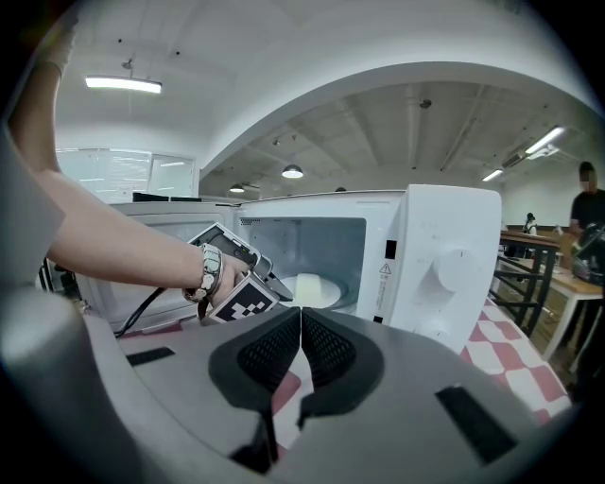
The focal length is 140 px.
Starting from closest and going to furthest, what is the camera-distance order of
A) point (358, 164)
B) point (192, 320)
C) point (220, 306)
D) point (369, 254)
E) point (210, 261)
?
point (220, 306) → point (210, 261) → point (369, 254) → point (192, 320) → point (358, 164)

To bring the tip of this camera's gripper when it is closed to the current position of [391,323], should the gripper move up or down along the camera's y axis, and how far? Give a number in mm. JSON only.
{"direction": "down", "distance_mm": 38}

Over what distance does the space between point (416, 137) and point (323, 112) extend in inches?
86.73

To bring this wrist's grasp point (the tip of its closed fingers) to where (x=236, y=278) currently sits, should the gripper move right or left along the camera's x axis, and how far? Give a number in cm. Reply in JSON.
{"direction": "left", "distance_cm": 7.2}

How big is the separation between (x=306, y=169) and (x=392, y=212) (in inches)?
197.71

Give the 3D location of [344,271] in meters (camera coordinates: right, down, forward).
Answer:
(0.132, 0.101, 0.439)

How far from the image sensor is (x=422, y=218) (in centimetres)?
10.7

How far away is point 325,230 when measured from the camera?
0.470m

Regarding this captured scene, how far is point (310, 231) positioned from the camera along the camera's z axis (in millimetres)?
501

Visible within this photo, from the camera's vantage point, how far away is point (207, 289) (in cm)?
12.6

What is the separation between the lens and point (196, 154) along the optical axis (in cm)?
228.5

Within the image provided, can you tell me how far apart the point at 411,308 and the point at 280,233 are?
40.5 centimetres

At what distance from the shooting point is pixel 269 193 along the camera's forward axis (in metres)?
4.853

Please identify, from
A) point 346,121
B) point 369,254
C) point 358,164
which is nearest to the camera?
point 369,254

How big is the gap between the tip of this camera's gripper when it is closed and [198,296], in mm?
105

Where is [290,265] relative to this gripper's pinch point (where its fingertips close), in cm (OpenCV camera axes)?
(-3.7, 3.5, 39.0)

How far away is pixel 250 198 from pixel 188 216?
5024mm

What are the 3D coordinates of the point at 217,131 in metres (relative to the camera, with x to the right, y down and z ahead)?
(-1.535, -1.952, 1.982)

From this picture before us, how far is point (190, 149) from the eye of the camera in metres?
2.181

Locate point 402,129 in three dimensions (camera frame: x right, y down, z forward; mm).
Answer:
(2155, -2400, 2274)

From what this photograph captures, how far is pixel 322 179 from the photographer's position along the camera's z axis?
5.020 metres

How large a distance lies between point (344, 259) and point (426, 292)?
13.22 inches

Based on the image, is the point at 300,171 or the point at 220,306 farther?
the point at 300,171

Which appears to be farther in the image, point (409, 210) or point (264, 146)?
point (264, 146)

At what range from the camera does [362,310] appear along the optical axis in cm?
17.6

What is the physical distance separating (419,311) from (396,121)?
3.639m

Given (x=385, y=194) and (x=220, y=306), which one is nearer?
(x=220, y=306)
